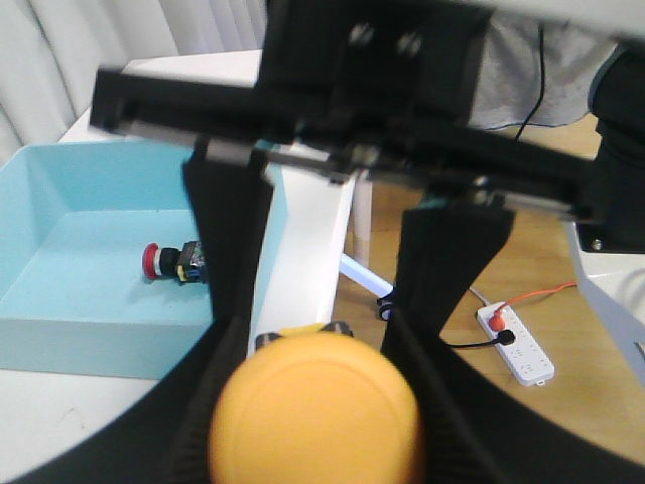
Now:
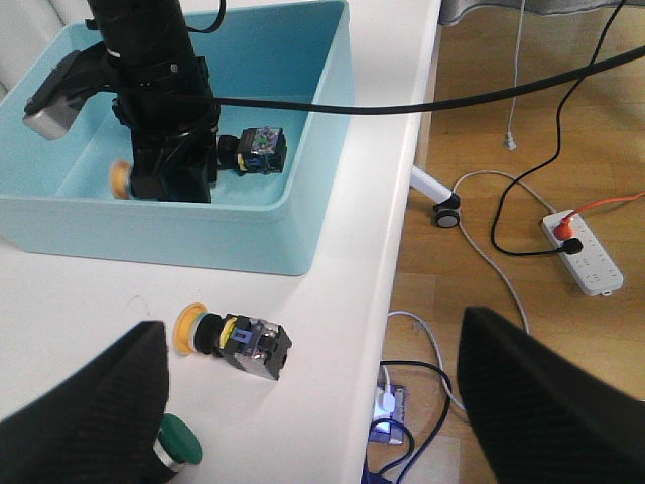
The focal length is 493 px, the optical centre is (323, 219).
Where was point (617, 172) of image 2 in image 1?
[541, 266]
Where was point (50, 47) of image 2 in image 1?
[5, 169]
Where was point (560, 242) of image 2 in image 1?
[495, 333]
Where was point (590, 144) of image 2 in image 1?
[515, 240]
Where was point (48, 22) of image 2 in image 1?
[6, 138]
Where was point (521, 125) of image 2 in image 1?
hidden
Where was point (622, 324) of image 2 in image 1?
[557, 413]
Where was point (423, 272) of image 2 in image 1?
hidden
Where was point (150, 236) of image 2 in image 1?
[89, 349]
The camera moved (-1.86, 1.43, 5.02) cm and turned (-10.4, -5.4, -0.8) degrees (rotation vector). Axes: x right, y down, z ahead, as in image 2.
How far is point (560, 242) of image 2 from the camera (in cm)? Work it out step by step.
Match in image 1: (495, 333)
Lens distortion: small
Without the rotation = (495, 333) rotated by (10.4, 5.4, 0.8) degrees = (543, 247)
Shift in x = 543 - 560 = -17 px
Pixels from centre = 543 - 323 = 220 px
Depth = (focal length * move right - pixels from centre * move ahead) / shift = (493 * (-1.86) - 220 * 5.02) / (-17) = (-916.98 - 1104.4) / (-17) = -2021.38 / (-17) = 118.9 cm
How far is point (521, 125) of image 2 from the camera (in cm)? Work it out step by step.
Match in image 1: hidden, so can't triangulate
Depth by eye: about 148.3 cm
